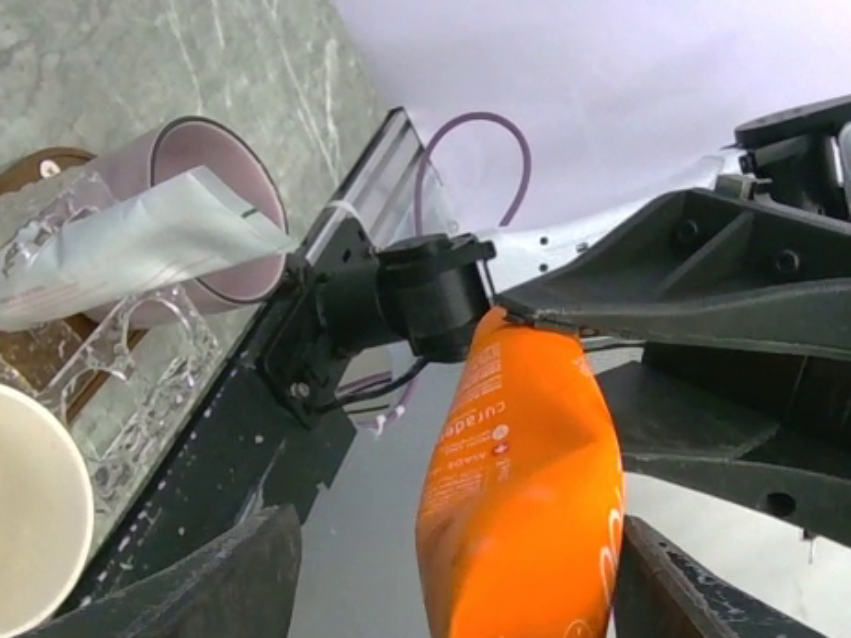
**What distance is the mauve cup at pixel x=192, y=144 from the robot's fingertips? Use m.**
0.301 m.

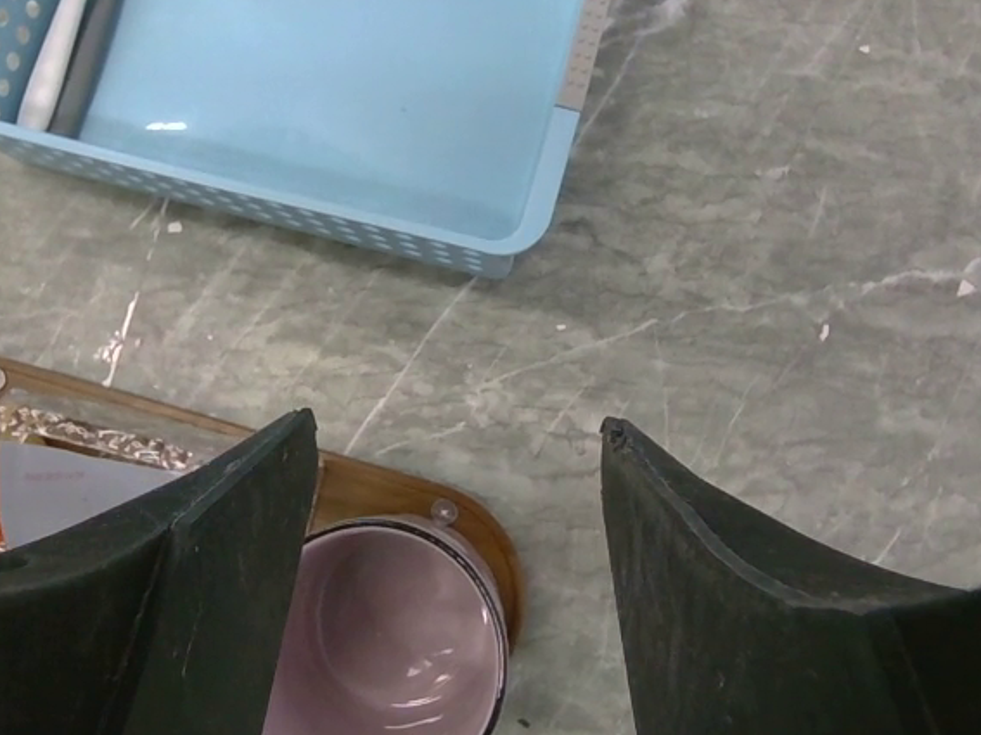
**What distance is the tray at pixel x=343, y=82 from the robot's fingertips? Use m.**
0.293 m.

